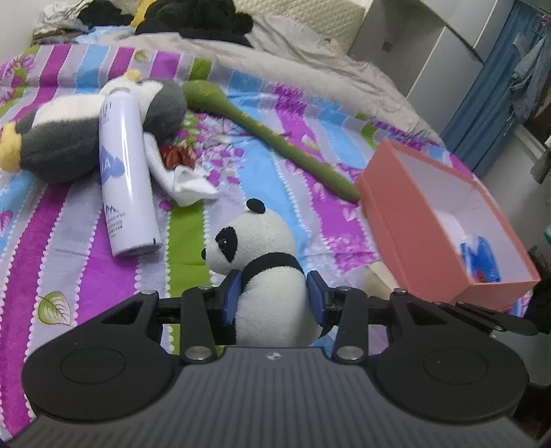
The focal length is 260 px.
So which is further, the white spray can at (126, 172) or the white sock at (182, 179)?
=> the white sock
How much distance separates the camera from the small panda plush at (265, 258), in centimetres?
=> 14.8 cm
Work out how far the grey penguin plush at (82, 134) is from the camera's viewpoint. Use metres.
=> 0.242 m
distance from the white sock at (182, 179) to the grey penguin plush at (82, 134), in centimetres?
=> 15.3 cm
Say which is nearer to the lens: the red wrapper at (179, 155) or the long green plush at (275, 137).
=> the red wrapper
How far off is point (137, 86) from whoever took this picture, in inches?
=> 12.4 in
